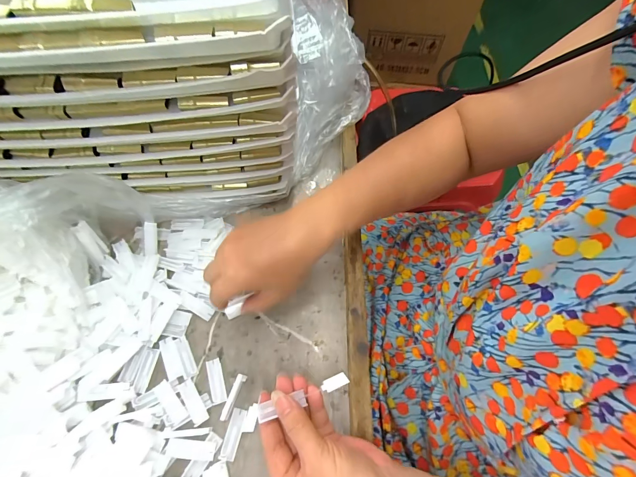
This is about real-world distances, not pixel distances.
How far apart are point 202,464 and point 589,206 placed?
0.356 metres

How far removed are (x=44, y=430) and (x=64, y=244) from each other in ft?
0.543

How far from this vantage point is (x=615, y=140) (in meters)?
0.187

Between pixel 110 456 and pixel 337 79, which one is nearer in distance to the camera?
pixel 110 456

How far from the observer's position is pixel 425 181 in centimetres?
32.5

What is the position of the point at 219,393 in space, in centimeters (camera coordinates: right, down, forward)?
(-9.7, 15.3, 31.4)

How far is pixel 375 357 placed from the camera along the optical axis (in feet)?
1.286

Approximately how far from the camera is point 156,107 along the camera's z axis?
269 mm

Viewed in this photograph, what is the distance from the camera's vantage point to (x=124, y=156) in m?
0.304

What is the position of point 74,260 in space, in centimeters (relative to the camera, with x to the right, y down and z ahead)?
(-24.1, 2.2, 31.4)

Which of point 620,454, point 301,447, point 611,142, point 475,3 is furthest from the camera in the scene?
point 475,3

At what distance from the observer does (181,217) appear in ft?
1.245

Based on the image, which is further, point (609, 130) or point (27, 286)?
point (27, 286)

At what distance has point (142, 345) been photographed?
1.052 feet

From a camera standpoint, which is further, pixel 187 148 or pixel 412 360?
pixel 412 360

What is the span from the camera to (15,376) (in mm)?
283

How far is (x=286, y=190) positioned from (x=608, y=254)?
29.3 cm

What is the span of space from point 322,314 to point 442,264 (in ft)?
0.527

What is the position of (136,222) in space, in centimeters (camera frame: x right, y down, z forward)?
(-22.1, -1.9, 38.6)

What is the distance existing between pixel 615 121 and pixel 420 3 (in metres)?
0.719

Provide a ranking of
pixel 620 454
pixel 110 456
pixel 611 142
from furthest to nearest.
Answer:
pixel 110 456 > pixel 611 142 > pixel 620 454

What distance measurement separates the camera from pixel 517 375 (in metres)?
0.211

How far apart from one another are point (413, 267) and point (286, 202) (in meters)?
0.184
